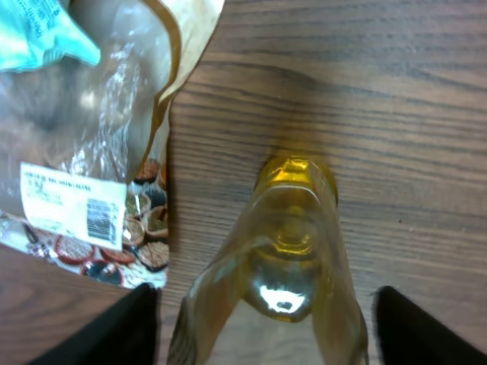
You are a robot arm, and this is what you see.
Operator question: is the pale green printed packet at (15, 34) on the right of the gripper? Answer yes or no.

No

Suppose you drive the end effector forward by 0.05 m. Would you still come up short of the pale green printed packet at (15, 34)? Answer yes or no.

Yes

